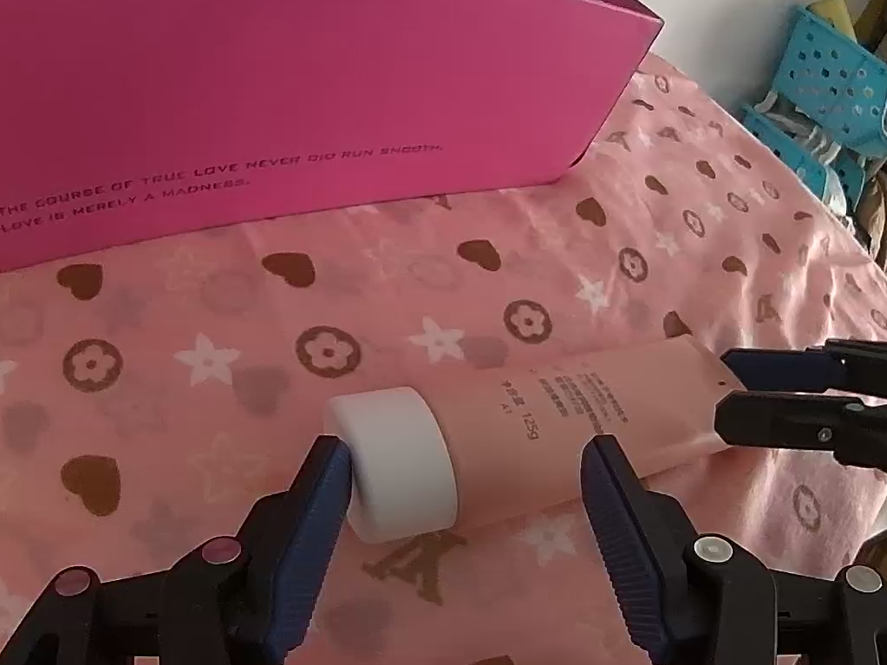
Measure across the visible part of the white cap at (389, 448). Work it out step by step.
Physical size ≈ 3.8 cm
Endpoints: (376, 391), (411, 536)
Apparent size = √((411 − 376)² + (536 − 391)²) = 149 px
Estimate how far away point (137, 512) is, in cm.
11.7
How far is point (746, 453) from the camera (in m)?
0.192
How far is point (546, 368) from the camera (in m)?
0.163
